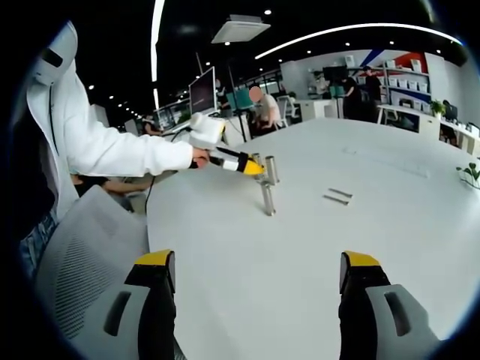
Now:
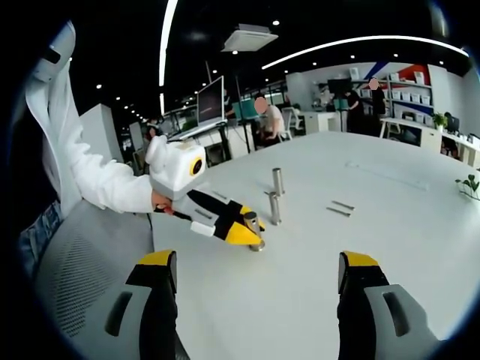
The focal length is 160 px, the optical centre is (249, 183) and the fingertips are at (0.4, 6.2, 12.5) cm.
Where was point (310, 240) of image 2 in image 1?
[306, 230]
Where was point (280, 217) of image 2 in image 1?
[274, 208]
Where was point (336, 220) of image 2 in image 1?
[333, 209]
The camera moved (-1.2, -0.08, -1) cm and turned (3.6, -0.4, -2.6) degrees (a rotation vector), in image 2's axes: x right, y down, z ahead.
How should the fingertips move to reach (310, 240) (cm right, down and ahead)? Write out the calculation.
Match in image 1: (306, 230)
Lens distortion: small
Corrected for the turn = (306, 230) rotated by (-3.6, 0.4, 2.6) degrees = (306, 244)
Disparity in x = 306 − 310 = -4 px, too small to triangulate
Depth ≈ 22.8 cm
Right of the camera ≈ 9.6 cm
Down from the camera ≈ 8.9 cm
Offset = (right, down, depth) − fingertips = (9.6, 8.9, 22.8) − (0.4, 6.2, 12.5) = (9.2, 2.7, 10.3) cm
Between the fingers? no
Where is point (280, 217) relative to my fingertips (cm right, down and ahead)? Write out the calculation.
Match in image 1: (274, 208)
Lens distortion: small
Corrected for the turn = (274, 208) rotated by (-3.6, 0.4, 2.6) degrees = (274, 220)
Disparity in x = 274 − 280 = -6 px, too small to triangulate
Depth ≈ 27.7 cm
Right of the camera ≈ 5.5 cm
Down from the camera ≈ 6.1 cm
Offset = (right, down, depth) − fingertips = (5.5, 6.1, 27.7) − (0.4, 6.2, 12.5) = (5.1, -0.1, 15.2) cm
Between the fingers? no
